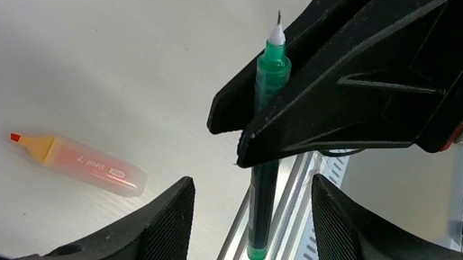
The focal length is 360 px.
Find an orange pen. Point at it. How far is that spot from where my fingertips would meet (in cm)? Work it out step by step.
Where the fingertips would meet: at (249, 183), depth ≈ 14.9 cm
Orange pen: at (57, 153), depth ≈ 26.0 cm
Forward = object depth - fingertip depth = 26.0 - 14.9 = 11.1 cm
Right of the fingertips ≈ -14.4 cm
Down from the fingertips ≈ -0.8 cm
Distance = √(forward² + right² + down²) = √(11.1² + (-14.4)² + (-0.8)²) = 18.2 cm
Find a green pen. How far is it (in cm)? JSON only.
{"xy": [273, 65], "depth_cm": 9.8}
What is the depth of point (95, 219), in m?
0.280
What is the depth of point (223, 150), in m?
0.372
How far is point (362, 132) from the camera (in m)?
0.133
